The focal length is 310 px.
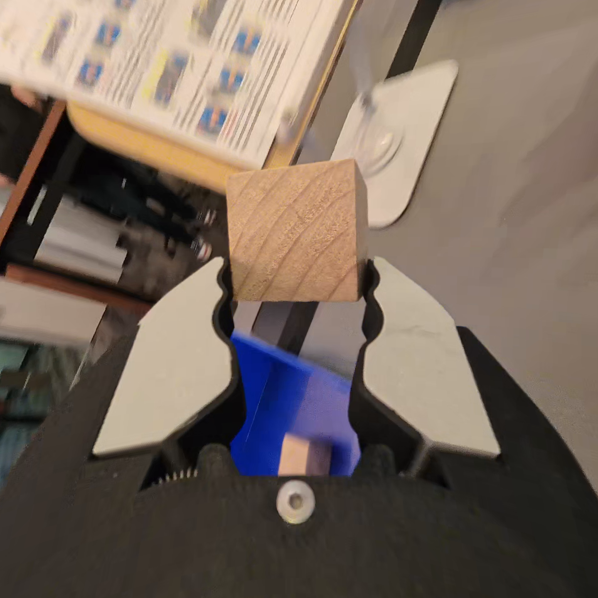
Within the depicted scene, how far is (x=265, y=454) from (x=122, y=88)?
1.462ft

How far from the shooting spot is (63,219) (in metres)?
3.234

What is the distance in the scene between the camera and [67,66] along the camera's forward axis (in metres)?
0.297

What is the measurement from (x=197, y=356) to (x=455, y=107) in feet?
1.428

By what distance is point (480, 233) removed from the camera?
0.308 meters

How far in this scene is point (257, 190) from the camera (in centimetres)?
11.5

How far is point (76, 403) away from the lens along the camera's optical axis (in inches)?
2.71

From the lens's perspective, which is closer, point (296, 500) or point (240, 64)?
point (296, 500)

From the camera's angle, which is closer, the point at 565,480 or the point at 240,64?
the point at 565,480

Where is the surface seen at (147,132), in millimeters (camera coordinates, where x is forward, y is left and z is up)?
(294, 148, 163)

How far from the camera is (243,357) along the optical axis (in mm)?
421

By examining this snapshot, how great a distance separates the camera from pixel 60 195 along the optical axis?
1201mm

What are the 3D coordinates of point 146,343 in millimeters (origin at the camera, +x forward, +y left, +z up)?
(84, 41, -12)

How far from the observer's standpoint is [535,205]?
28.1 cm

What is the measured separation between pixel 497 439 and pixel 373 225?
36.1 centimetres

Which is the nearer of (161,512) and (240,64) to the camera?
(161,512)

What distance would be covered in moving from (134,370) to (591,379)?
29.6 centimetres

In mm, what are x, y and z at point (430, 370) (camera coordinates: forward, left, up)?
(77, -32, -17)

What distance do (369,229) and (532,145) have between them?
7.20 inches

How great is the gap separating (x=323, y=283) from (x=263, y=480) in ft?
0.235

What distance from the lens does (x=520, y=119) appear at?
12.22 inches
